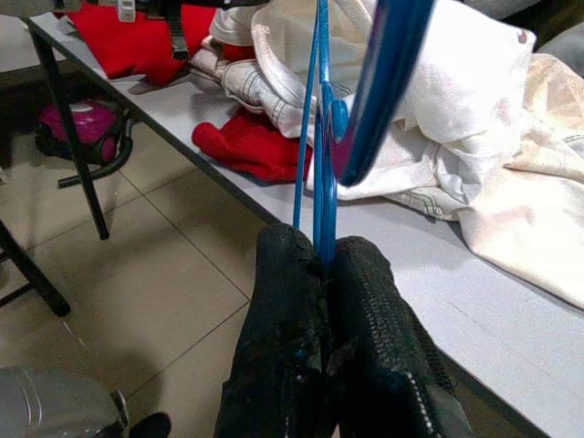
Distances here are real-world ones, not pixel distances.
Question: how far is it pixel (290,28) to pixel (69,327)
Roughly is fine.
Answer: 97 cm

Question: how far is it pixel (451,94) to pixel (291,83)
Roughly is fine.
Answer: 14 cm

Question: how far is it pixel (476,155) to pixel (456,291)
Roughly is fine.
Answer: 11 cm

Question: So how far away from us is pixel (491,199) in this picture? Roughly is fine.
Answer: 32 cm

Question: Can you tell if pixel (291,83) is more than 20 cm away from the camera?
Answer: Yep

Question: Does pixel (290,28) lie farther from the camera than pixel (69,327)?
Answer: Nope

